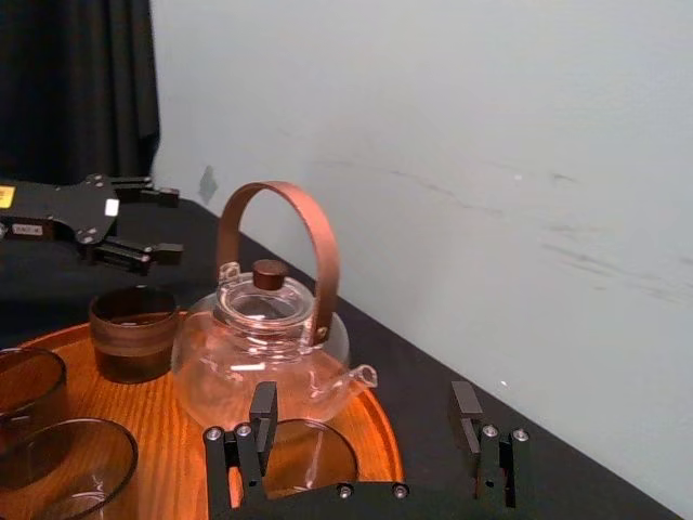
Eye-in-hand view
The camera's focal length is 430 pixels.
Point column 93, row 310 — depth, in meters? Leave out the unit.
0.350
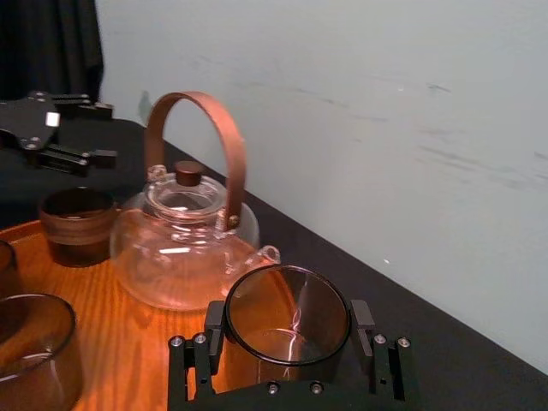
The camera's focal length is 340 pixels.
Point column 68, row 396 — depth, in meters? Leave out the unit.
0.216
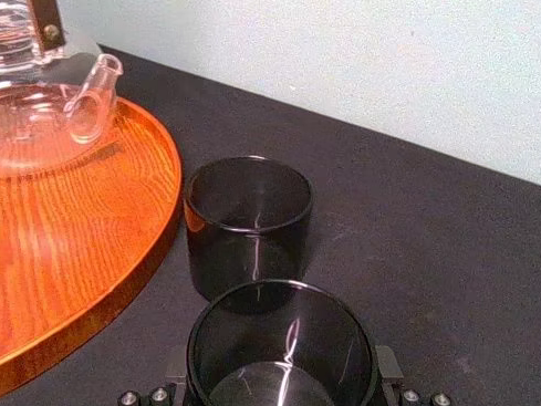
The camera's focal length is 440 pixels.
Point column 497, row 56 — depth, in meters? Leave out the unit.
0.331
